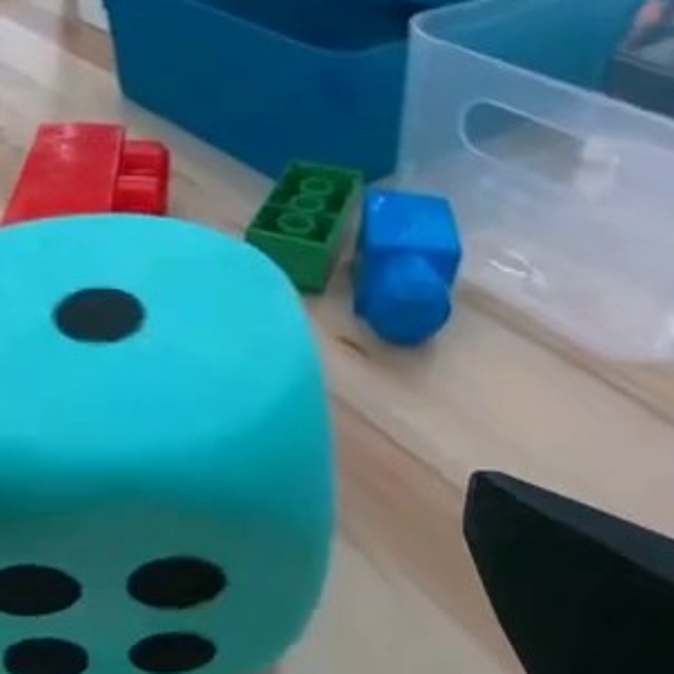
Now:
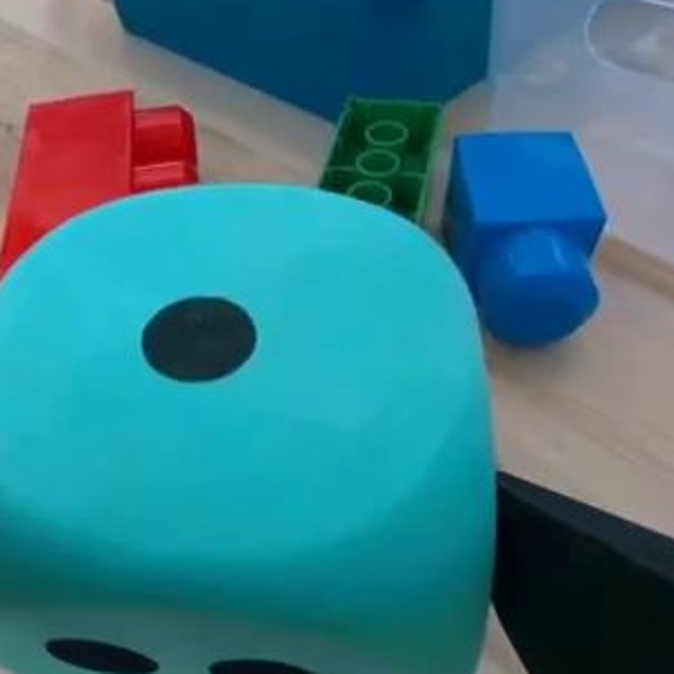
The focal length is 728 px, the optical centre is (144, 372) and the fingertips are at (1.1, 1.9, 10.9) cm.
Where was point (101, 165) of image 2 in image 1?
[91, 174]
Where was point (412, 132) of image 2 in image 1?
[336, 188]
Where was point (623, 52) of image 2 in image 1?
[487, 142]
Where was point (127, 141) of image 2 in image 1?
[115, 160]
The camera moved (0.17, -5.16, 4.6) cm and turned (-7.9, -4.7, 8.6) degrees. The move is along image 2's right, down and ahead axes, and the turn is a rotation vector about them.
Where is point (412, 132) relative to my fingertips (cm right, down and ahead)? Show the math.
In image 1: (336, 188)
Lens distortion: small
Without the rotation = (336, 188) rotated by (7.9, 4.7, -8.6) degrees = (373, 37)
Shift in y = 37 - 132 = -95 px
Pixels from centre = 37 - 372 = -335 px
Depth = (focal length × move down - pixels from centre × move ahead) / shift = (728 × (-5.16) - (-335) × 4.6) / (-95) = (-3756.48 - (-1541)) / (-95) = -2215.48 / (-95) = 23.3 cm
Right of the camera = (x - centre x) × depth / focal length = (412 - 144) × 23.3 / 728 = 8.6 cm
Down from the camera = (y - centre y) × depth / focal length = (132 - 372) × 23.3 / 728 = -7.7 cm
From the fingertips = (right, down, depth) - fingertips = (8.6, -7.7, 23.3) - (1.1, 1.9, 10.9) = (7.5, -9.6, 12.4) cm
Between the fingers? no
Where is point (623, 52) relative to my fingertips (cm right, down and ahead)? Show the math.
In image 1: (487, 142)
Lens distortion: small
Without the rotation = (487, 142) rotated by (7.9, 4.7, -8.6) degrees = (536, -47)
Shift in y = -47 - 52 = -99 px
Pixels from centre = -47 - 372 = -419 px
Depth = (focal length × move down - pixels from centre × move ahead) / shift = (728 × (-5.16) - (-419) × 4.6) / (-99) = (-3756.48 - (-1927.4)) / (-99) = -1829.08 / (-99) = 18.5 cm
Right of the camera ≈ 12.3 cm
Down from the camera ≈ -8.3 cm
From the fingertips = (right, down, depth) - fingertips = (12.3, -8.3, 18.5) - (1.1, 1.9, 10.9) = (11.2, -10.2, 7.6) cm
Between the fingers? no
